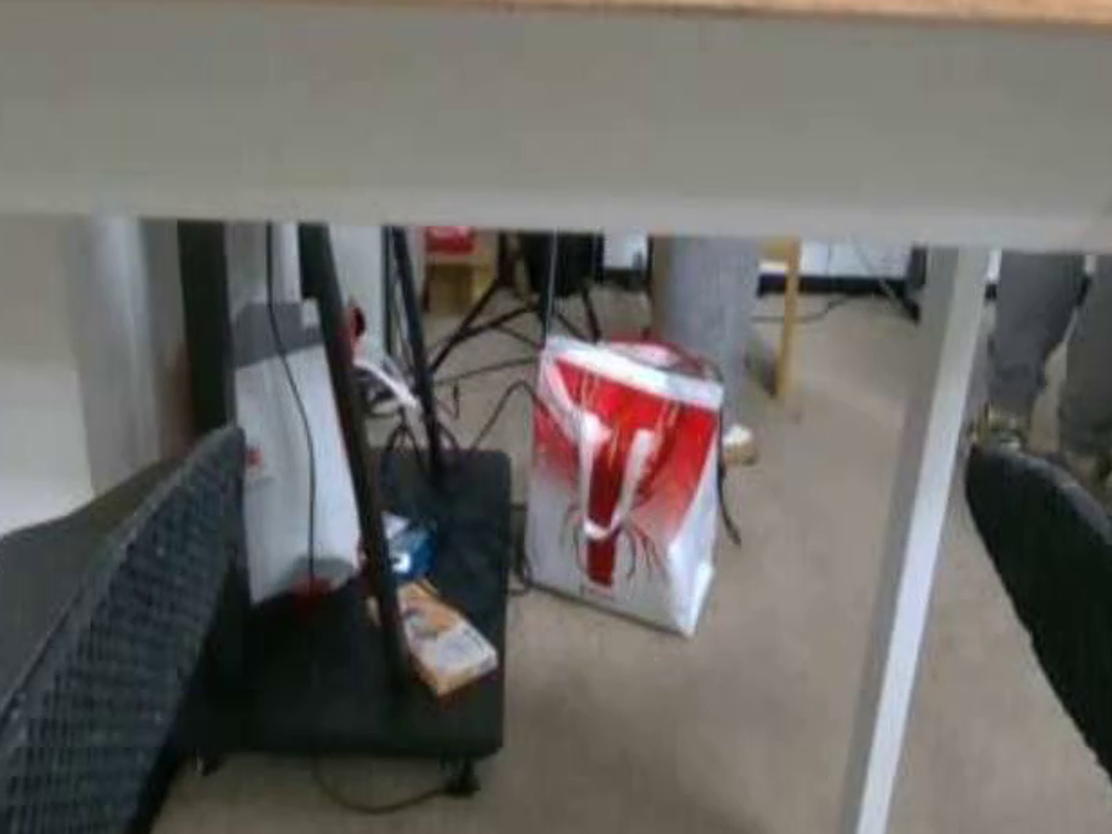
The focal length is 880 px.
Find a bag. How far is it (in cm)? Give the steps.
Location: (624, 447)
Edge pixels: (531, 477), (717, 492)
Span in pixels = √((717 − 531)² + (492 − 477)²) = 187 px
Real span ≈ 28.5 cm
Distance = focal length × real span ÷ span in pixels = 880 × 28.5 ÷ 187 = 134.1 cm
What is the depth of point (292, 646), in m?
1.146
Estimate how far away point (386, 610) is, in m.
1.056
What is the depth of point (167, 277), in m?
1.038
